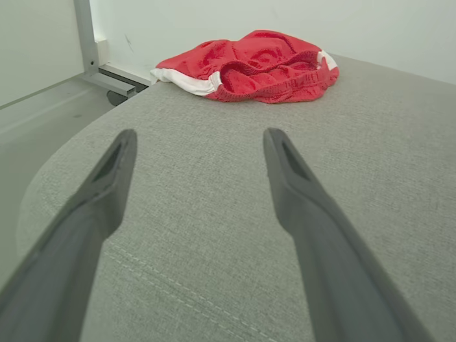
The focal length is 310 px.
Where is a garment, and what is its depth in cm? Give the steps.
Position in the image: (250, 68)
Opposite edges: (159, 62), (338, 69)
Apparent size = sqrt((338 - 159)^2 + (69 - 62)^2) = 179 px
Actual size: about 25.0 cm
Depth = focal length * actual size / apparent size = 310 * 25.0 / 179 = 43.3 cm
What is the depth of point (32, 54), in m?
0.849
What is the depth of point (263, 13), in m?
0.745
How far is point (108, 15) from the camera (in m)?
0.989
